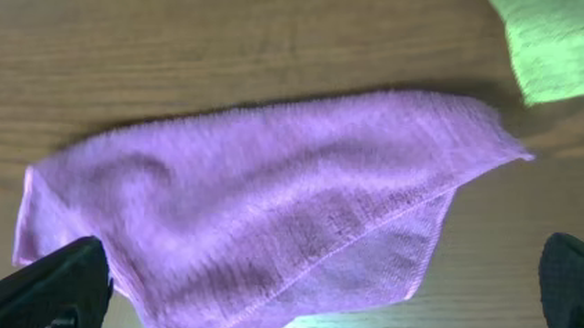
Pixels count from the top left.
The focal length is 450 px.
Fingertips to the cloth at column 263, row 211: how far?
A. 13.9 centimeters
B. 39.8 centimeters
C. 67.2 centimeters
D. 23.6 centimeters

D

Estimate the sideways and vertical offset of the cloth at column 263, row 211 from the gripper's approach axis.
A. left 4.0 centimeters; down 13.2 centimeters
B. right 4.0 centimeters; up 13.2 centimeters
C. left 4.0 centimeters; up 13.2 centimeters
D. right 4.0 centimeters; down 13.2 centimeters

A

